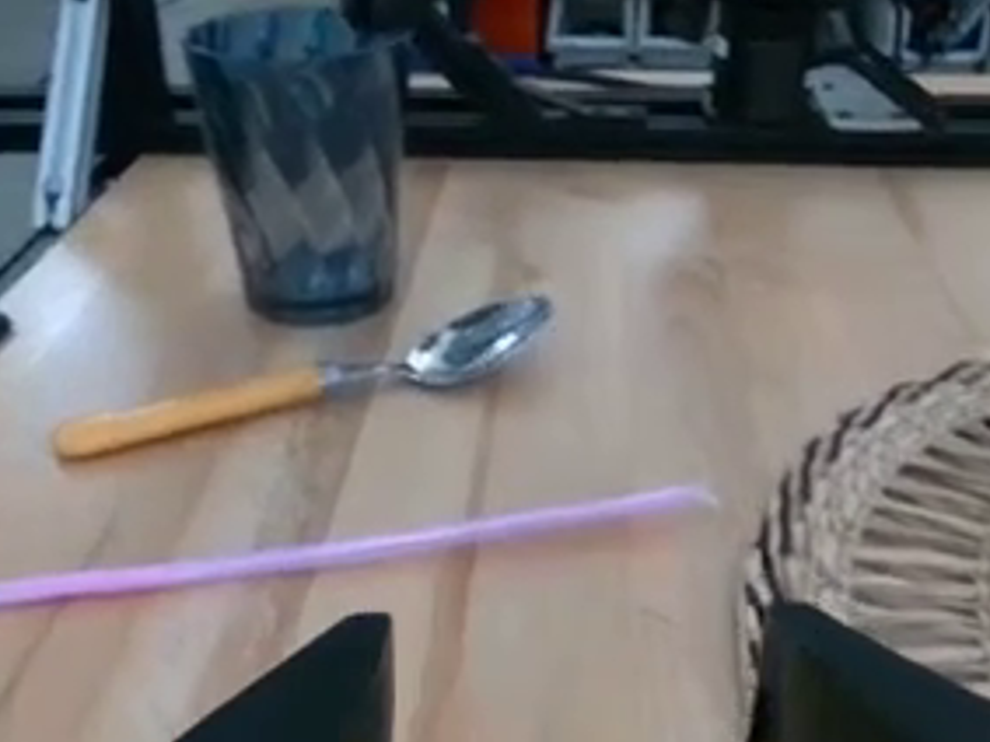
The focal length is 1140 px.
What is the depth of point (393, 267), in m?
0.497
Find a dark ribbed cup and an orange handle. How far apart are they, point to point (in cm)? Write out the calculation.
Dark ribbed cup: pixel (299, 82), depth: about 42.3 cm
Orange handle: pixel (89, 435), depth: about 40.1 cm
Offset in the image plane: about 15.0 cm
Depth offset = 42.3 - 40.1 = 2.2 cm
Distance = sqrt(offset in the image plane^2 + depth offset^2) = sqrt(15.0^2 + 2.2^2) = 15.2 cm
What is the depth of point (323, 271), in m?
0.471
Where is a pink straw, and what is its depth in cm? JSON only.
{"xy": [82, 586], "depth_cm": 33.7}
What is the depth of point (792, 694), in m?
0.096
